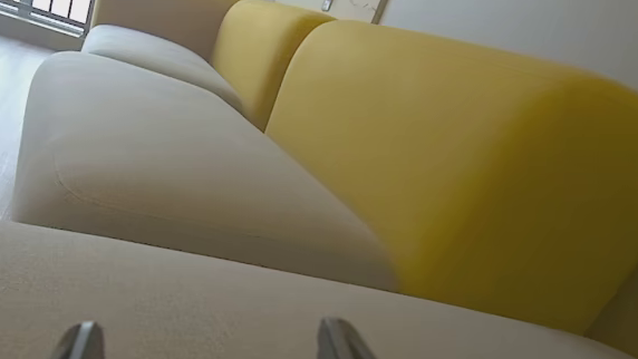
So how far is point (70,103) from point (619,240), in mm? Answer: 943 millimetres
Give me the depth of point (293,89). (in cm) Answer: 171.1 centimetres
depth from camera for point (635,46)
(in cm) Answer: 112.7 centimetres
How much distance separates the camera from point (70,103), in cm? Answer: 100.1 centimetres
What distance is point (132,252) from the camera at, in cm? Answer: 46.1 centimetres
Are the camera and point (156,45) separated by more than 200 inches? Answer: no
